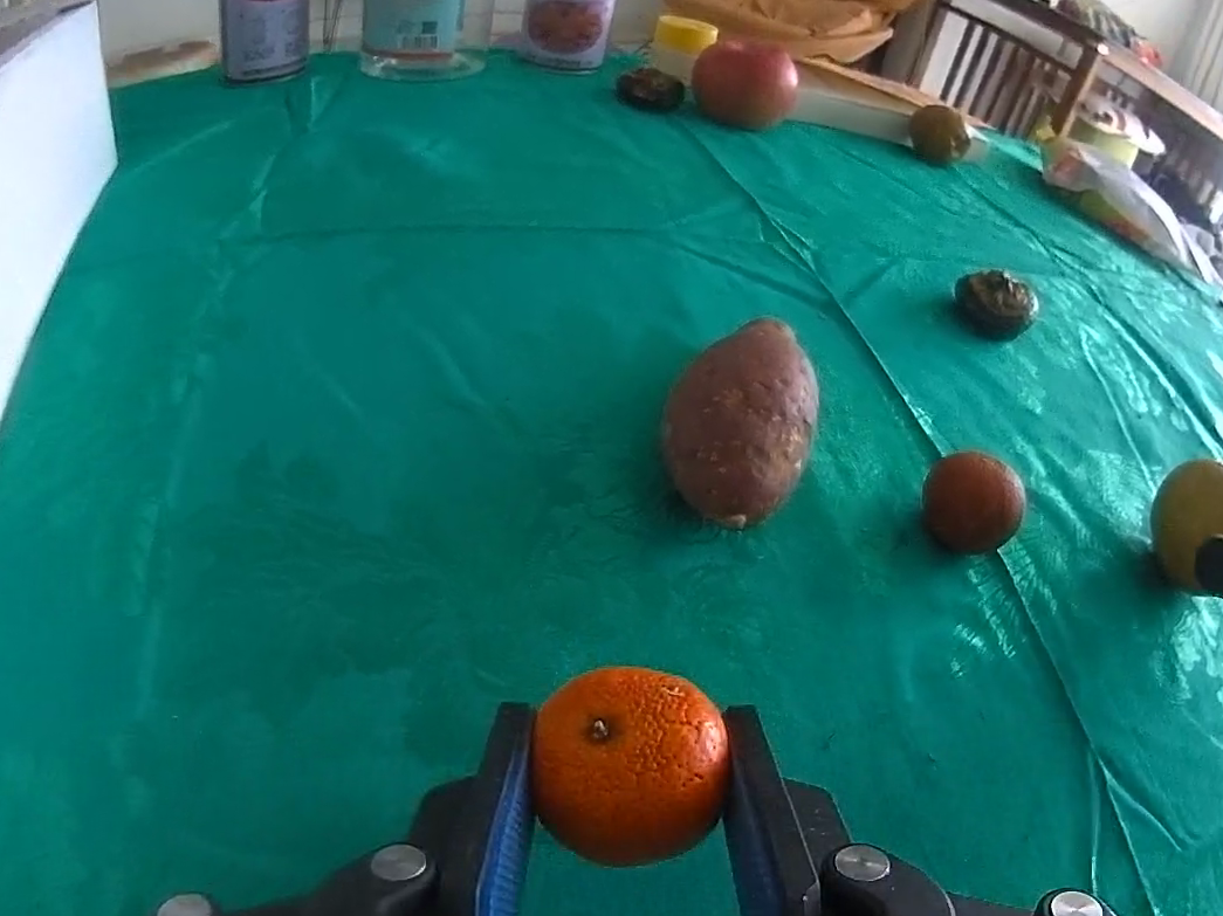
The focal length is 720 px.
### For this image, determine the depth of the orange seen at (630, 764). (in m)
0.100

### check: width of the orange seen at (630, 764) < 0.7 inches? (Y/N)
N

